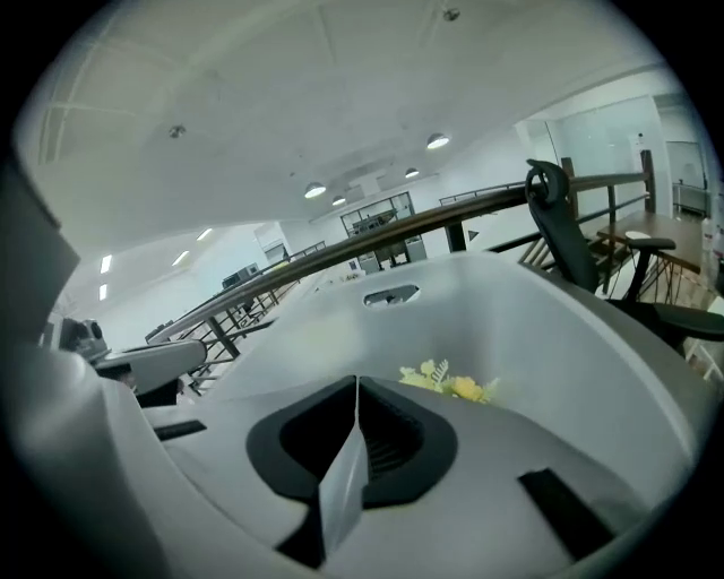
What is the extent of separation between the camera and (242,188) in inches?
108.12

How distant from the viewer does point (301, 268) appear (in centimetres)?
64.2

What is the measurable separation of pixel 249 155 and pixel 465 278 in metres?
4.12

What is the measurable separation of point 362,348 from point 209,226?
3483mm

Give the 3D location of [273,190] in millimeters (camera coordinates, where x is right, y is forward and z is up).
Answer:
(-2250, 3703, 2501)

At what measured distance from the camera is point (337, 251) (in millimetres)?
610

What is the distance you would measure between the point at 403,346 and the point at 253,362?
0.19m

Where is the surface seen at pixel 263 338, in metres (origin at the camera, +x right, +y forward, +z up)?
(-0.113, 0.176, -0.057)

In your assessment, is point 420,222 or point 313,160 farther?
point 313,160

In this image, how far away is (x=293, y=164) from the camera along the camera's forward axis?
344.7 centimetres

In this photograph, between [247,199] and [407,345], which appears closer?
[407,345]

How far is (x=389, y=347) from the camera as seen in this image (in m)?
0.23

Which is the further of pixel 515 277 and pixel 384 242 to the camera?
pixel 384 242

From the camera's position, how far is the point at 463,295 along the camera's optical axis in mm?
187

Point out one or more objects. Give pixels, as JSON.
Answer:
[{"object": "yellow flowers", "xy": [453, 385]}, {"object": "black office chair", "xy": [560, 215]}]

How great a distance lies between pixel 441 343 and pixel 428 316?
0.04 metres

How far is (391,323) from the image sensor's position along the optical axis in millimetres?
233

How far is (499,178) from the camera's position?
3.00m
